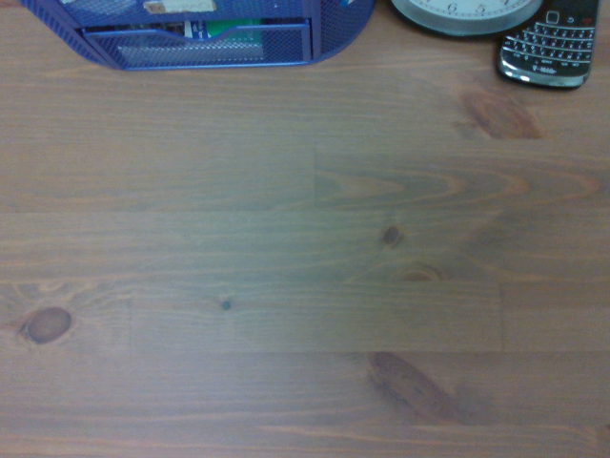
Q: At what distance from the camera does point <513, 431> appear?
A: It's about 353 millimetres away.
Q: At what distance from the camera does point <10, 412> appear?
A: It's about 364 millimetres away.
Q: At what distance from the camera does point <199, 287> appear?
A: It's about 370 millimetres away.
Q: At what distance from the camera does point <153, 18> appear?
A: It's about 324 millimetres away.
